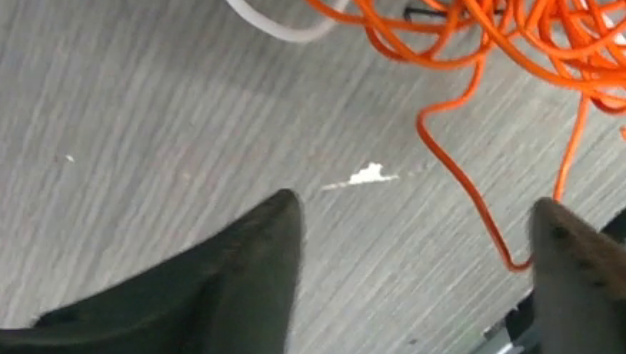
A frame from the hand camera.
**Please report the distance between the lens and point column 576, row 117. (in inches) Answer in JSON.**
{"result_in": 7}

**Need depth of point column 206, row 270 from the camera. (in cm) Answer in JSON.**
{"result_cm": 10}

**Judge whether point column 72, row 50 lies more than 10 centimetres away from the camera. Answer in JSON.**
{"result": true}

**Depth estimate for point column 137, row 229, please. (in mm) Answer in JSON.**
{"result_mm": 203}

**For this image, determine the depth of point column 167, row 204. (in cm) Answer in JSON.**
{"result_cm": 20}

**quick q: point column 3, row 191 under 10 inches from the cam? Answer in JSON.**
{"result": true}

